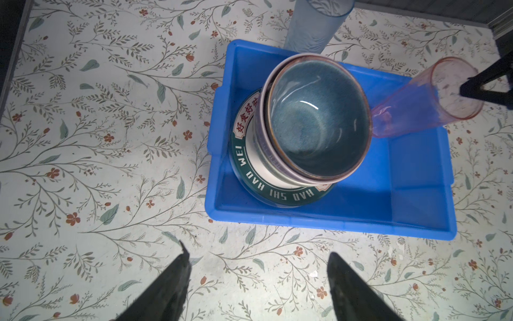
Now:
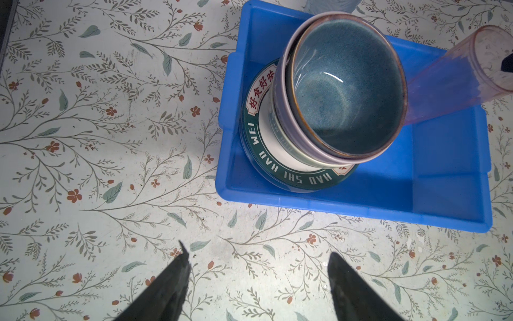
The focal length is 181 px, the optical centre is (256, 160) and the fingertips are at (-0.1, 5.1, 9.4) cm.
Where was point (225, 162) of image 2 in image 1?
[214, 184]
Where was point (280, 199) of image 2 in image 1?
[264, 218]
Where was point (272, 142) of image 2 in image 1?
[258, 163]
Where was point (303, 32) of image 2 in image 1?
[278, 72]
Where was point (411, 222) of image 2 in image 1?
[386, 233]
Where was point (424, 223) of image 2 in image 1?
[397, 234]
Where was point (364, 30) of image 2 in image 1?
[331, 67]
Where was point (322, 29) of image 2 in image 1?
[295, 68]
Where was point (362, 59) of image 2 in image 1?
[333, 90]
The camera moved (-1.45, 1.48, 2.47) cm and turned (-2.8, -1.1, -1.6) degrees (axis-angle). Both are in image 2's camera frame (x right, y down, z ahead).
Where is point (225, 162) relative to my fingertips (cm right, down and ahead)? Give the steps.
In image 1: (214, 184)
Lens distortion: small, but non-square pixels can throw off triangulation
Depth ≈ 20.2 cm
Right of the camera = (x - centre x) * depth / focal length = (225 - 256) * 20.2 / 181 = -3.5 cm
Down from the camera = (y - centre y) * depth / focal length = (162 - 160) * 20.2 / 181 = 0.2 cm
From the fingertips = (right, down, depth) - fingertips = (-3.5, 0.2, 20.2) - (-0.1, 5.1, 9.4) = (-3.4, -4.9, 10.8) cm
Would the fingertips close on that exact spot? no
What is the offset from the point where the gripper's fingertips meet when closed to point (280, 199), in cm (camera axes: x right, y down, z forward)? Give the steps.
In image 1: (264, 218)
Lens distortion: small
With the camera's turn undone = (264, 218) rotated by (2.8, 1.1, 1.6) degrees = (266, 209)
Disparity in x = 266 - 280 = -14 px
Pixels from centre = 266 - 256 = 10 px
Depth = (focal length * move right - pixels from centre * move ahead) / disparity = (181 * (-1.45) - 10 * 2.47) / (-14) = (-262.45 - 24.7) / (-14) = -287.15 / (-14) = 20.5 cm
Right of the camera ≈ 2.7 cm
Down from the camera ≈ 4.2 cm
From the fingertips = (right, down, depth) - fingertips = (2.7, 4.2, 20.5) - (-0.1, 5.1, 9.4) = (2.8, -0.9, 11.1) cm
Would the fingertips close on that exact spot? no
